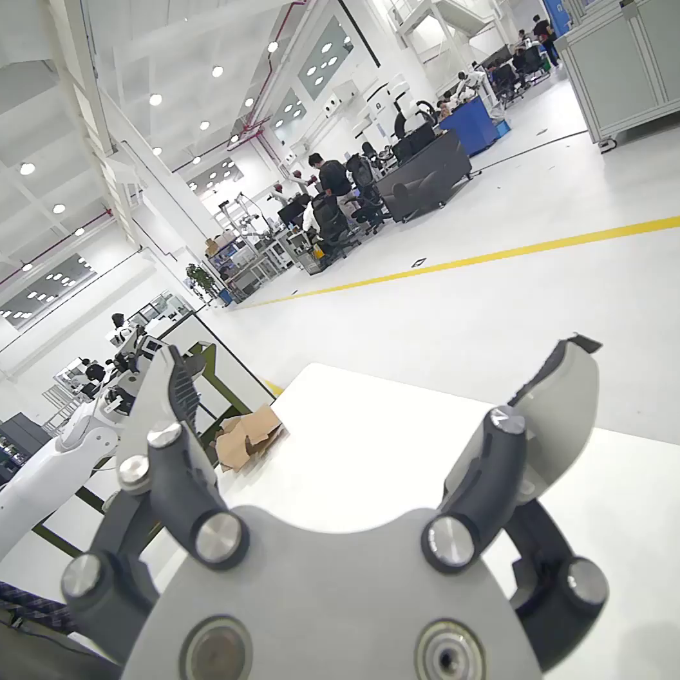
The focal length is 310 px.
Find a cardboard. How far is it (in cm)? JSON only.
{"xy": [247, 435], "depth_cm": 64.5}
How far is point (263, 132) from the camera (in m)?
5.937
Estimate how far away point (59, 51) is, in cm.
306.8
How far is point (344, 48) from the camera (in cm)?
514.3
